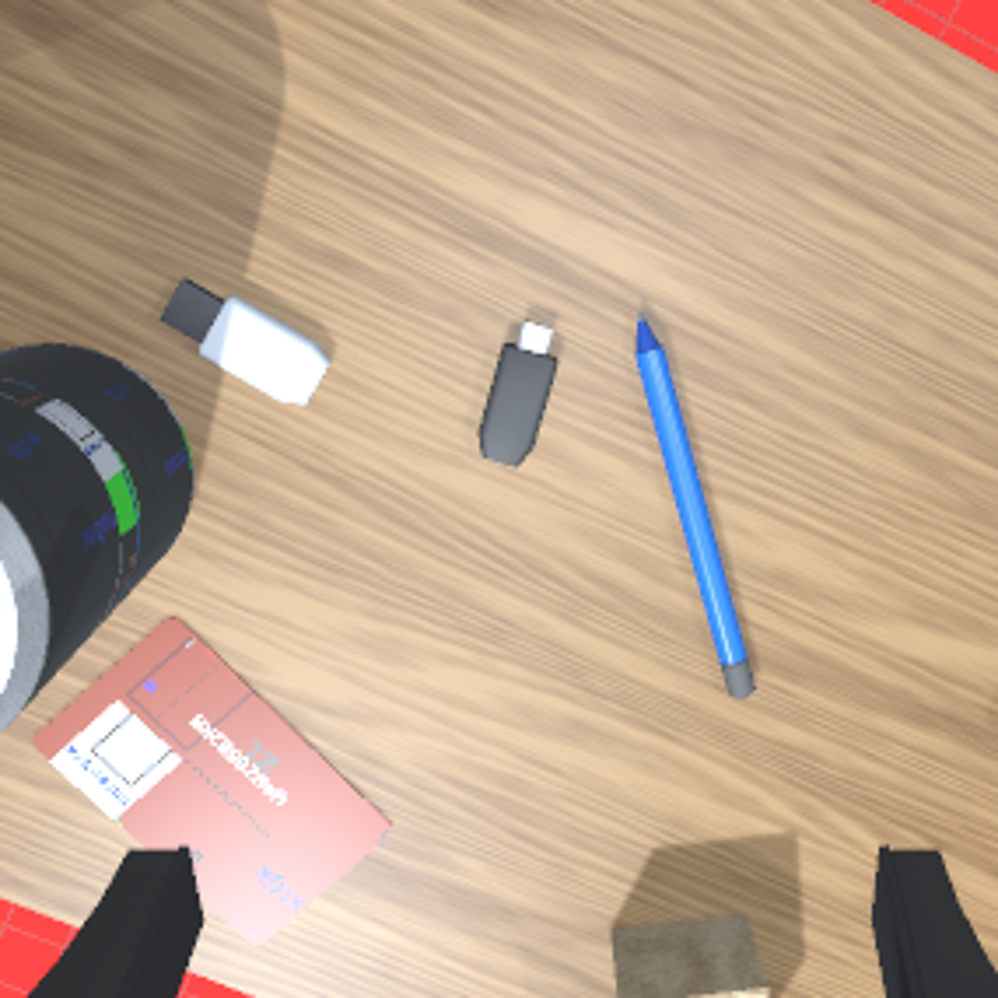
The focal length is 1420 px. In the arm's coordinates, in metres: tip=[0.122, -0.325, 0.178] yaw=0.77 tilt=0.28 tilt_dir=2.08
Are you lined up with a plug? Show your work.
Plug: at (520, 397)
Where the gripper would land: (534, 423)
Error right in the picture ≈ -0.003 m
Error up in the picture ≈ 0.007 m
Picture right, in the arm's axes = (cos(yaw), sin(yaw)) = (cos(0.77), sin(0.77)) = (0.718, 0.696)
Picture up, in the arm's axes = (-sin(yaw), cos(yaw)) = (-0.696, 0.718)
Move = error right × picture right + error up × picture up = -0.003 × (0.718, 0.696) + 0.007 × (-0.696, 0.718) = (-0.007, 0.003) m
New position = tip + move = (0.122, -0.325) + (-0.007, 0.003) = (0.115, -0.322) m
Distance to move = √((-0.007)² + 0.003²) = 0.008 m
Lined up (within 0.02 m)? 0.008 < 0.02, so yes
